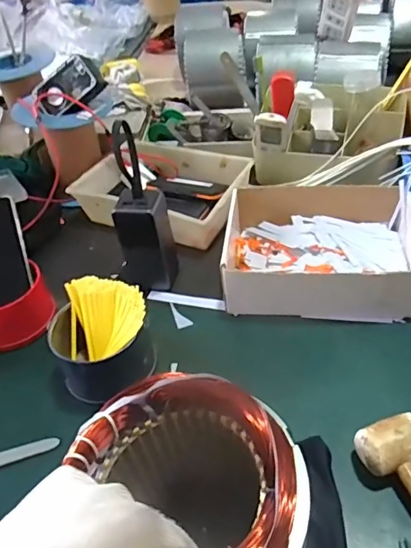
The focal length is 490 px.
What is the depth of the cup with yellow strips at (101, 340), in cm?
53.4
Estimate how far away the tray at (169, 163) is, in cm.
76.6
